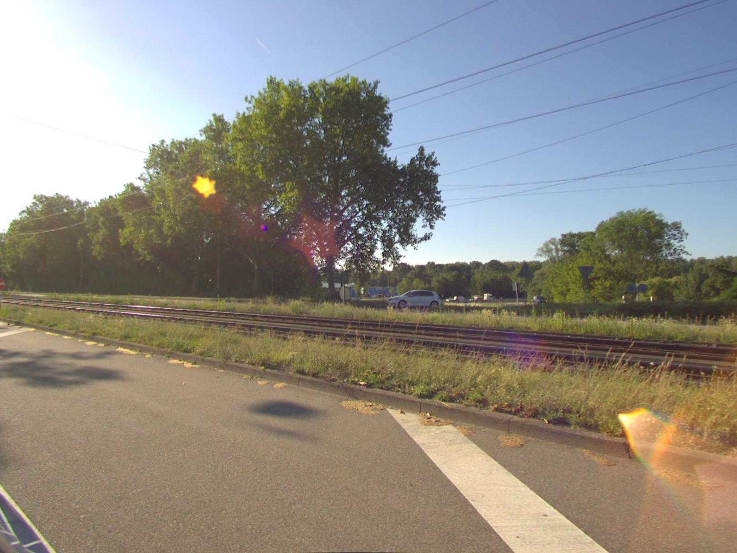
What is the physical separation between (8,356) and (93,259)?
2903 inches

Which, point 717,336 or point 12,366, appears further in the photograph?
point 717,336

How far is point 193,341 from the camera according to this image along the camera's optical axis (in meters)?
10.3

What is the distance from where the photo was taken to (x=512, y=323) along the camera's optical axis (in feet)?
44.8

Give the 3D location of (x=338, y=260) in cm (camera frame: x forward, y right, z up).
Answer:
(4669, -304, 159)

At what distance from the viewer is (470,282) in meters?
42.2

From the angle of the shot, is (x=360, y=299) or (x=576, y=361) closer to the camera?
(x=576, y=361)

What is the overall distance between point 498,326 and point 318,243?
111 ft

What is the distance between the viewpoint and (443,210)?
36.0 m

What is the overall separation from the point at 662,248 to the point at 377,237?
62.0 meters

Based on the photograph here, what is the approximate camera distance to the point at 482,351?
949 centimetres

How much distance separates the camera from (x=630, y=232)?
259 ft

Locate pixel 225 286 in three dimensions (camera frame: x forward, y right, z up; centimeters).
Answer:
(5492, -1723, -122)

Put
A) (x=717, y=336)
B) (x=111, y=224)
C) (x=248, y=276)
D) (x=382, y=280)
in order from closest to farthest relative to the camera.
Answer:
(x=717, y=336)
(x=382, y=280)
(x=248, y=276)
(x=111, y=224)

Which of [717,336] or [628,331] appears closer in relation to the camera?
[717,336]

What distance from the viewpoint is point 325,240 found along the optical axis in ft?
135

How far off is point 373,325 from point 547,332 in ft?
17.7

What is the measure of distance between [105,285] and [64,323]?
62.1 metres

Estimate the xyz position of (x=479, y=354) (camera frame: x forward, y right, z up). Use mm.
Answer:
(9450, 2264, -1539)

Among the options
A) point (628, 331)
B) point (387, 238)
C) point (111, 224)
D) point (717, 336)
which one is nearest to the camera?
point (717, 336)

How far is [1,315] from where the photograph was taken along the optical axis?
18677 millimetres

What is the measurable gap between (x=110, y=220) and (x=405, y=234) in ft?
157

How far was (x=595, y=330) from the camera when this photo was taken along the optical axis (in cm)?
1216
